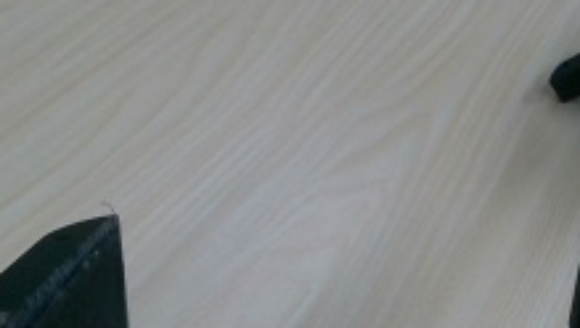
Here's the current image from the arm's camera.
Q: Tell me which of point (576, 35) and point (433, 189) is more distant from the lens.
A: Point (576, 35)
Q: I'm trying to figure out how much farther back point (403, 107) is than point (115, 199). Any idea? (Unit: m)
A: About 0.049 m
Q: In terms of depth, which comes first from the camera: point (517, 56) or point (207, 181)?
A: Point (207, 181)
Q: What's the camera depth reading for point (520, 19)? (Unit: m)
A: About 0.377 m
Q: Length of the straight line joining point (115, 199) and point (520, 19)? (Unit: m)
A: About 0.277 m
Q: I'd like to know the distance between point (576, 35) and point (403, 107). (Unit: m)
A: About 0.139 m
